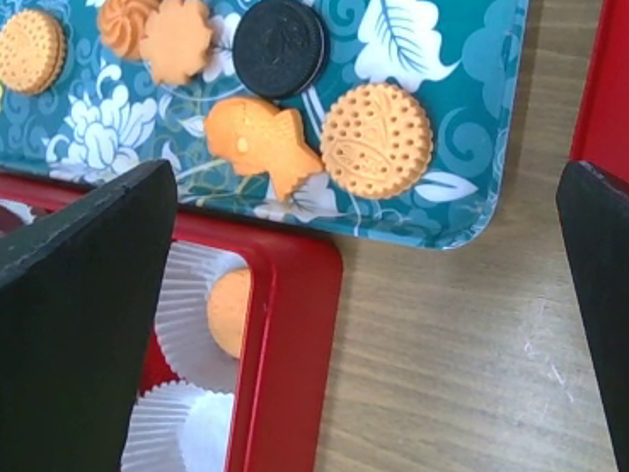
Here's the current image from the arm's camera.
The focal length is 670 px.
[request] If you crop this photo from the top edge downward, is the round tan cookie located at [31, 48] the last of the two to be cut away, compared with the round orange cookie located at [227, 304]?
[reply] no
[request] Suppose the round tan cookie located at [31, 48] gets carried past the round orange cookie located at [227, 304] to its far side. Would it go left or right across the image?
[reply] right
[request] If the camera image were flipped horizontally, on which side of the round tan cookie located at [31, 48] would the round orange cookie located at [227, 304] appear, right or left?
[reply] left
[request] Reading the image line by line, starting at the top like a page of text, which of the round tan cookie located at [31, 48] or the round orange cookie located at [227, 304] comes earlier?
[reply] the round tan cookie
